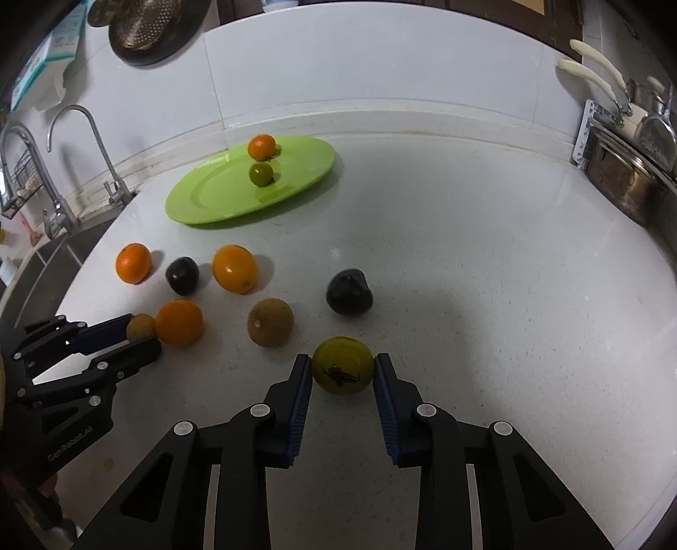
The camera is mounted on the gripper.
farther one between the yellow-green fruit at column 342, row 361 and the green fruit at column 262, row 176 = The green fruit.
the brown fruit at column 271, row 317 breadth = 2.6 centimetres.
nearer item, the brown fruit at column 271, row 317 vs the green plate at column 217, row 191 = The brown fruit.
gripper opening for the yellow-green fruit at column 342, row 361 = 2.8 centimetres.
